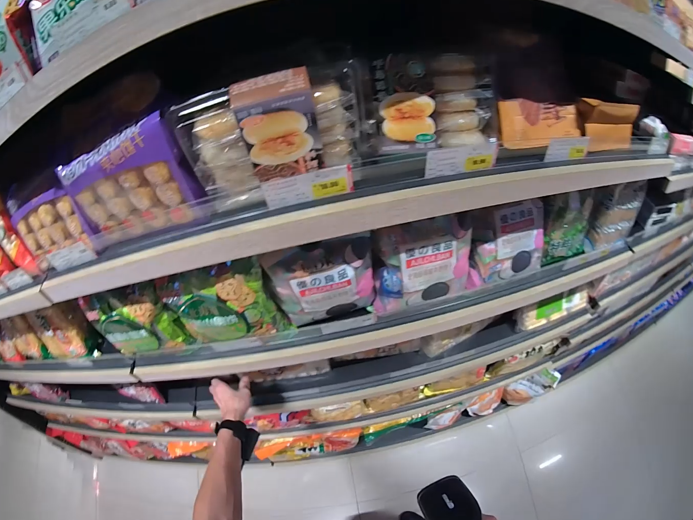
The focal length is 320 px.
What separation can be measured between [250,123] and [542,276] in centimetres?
59.1

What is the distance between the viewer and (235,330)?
0.463 m

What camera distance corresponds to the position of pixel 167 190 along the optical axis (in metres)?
0.295

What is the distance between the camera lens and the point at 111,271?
325mm

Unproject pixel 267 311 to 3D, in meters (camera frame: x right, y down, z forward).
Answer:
(-0.119, 0.079, 0.461)

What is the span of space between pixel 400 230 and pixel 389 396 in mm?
674

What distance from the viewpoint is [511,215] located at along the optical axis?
1.531ft

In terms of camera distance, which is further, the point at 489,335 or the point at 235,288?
the point at 489,335

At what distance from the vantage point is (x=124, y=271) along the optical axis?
32.9cm

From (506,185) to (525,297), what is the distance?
29.4 cm

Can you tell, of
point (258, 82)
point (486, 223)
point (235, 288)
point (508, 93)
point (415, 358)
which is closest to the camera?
point (258, 82)

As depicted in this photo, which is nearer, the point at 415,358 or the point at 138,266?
the point at 138,266

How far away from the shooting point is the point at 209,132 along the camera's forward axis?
0.837ft

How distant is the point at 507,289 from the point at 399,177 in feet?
1.163

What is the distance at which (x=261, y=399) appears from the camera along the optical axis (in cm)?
98.1

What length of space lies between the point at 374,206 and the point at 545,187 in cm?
23.9

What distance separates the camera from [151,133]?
24.2 cm

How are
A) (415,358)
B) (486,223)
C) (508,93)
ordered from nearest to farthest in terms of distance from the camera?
(508,93)
(486,223)
(415,358)

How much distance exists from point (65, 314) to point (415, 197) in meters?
0.720

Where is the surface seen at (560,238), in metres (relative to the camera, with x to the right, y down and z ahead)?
(0.436, -0.043, 0.530)

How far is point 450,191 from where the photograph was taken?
33.9cm

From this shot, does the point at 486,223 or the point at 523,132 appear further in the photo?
the point at 486,223

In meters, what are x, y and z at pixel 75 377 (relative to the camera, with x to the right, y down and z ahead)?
(-0.697, 0.310, 0.544)
